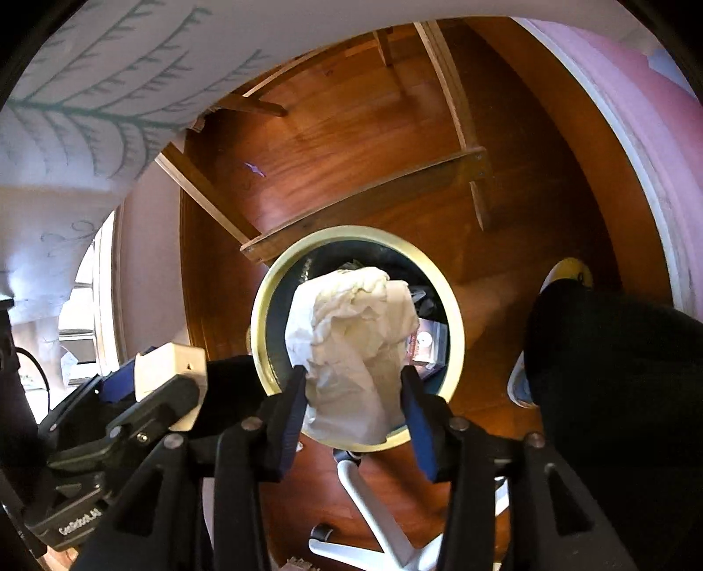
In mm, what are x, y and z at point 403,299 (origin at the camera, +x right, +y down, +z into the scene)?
(21, -1, 112)

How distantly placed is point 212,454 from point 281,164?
679 mm

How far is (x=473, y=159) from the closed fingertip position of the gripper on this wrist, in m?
0.313

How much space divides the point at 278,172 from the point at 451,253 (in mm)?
460

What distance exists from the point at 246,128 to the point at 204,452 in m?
0.878

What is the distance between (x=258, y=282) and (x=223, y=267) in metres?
0.142

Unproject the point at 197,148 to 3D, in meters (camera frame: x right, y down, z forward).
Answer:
(-0.574, -0.566, 0.751)

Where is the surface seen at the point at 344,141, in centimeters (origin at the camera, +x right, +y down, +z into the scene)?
(-1.9, -36.5, 53.6)

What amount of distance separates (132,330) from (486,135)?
0.850 m

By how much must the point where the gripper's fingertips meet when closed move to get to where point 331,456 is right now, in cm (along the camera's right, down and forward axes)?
(-5.0, 31.5, 41.1)

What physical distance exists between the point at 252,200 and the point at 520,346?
0.690 meters

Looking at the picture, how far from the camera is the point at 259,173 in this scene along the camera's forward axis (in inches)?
24.70

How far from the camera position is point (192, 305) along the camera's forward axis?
24.82 inches

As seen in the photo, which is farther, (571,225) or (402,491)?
(402,491)

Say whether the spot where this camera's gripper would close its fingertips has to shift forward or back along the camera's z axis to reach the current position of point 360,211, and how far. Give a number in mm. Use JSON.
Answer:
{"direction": "forward", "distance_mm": 240}

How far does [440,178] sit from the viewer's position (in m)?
0.318

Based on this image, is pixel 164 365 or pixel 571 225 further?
pixel 571 225

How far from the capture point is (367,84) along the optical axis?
1.676 ft

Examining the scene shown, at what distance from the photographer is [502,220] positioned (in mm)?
406

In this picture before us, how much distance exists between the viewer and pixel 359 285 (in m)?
0.105

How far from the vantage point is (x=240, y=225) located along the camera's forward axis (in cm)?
40.2

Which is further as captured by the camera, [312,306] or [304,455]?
[304,455]

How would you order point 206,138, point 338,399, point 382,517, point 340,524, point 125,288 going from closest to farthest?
1. point 338,399
2. point 382,517
3. point 125,288
4. point 340,524
5. point 206,138

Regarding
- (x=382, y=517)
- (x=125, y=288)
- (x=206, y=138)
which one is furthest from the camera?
(x=206, y=138)

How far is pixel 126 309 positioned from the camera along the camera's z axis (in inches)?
17.28

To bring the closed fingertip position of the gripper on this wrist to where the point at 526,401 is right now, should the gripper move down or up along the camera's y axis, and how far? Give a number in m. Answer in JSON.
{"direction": "down", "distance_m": 0.129}

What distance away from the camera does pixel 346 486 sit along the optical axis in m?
0.424
